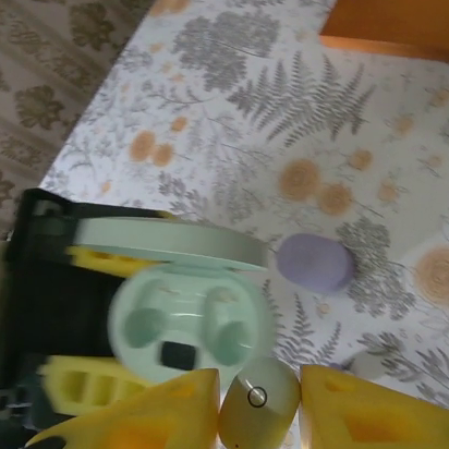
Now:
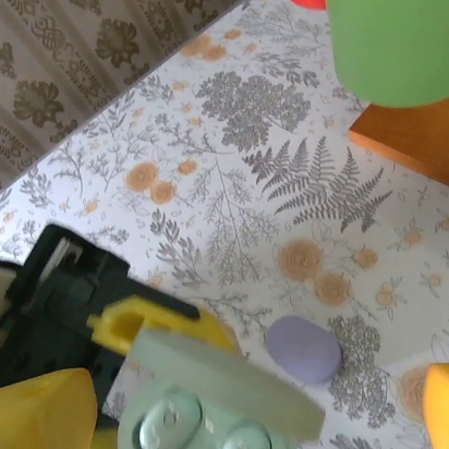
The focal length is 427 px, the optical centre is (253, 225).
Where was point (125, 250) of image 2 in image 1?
hidden
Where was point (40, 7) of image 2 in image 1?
[7, 15]
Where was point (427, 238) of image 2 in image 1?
[419, 120]
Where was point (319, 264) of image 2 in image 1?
[317, 178]
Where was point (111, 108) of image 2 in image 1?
[102, 91]
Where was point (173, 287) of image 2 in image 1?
hidden
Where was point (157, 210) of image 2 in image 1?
[161, 173]
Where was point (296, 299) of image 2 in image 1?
[302, 218]
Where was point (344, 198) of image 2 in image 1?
[330, 107]
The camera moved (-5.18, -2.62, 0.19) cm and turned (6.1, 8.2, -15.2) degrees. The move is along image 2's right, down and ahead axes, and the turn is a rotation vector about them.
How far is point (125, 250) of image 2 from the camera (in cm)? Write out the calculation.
Same point in image 1: hidden, so can't triangulate
Depth by eye ≈ 44.2 cm
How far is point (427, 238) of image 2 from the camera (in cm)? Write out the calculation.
Same point in image 1: (419, 120)
Lens distortion: small
Without the rotation = (419, 120) rotated by (-6.1, -8.2, 15.2) degrees = (365, 207)
Disparity in x = 365 - 427 = -62 px
Pixels from centre = 365 - 253 = 112 px
Depth = (focal length × move right - pixels from centre × move ahead) / disparity = (427 × (-5.18) - 112 × 0.19) / (-62) = (-2211.86 - 21.28) / (-62) = -2233.14 / (-62) = 36.0 cm
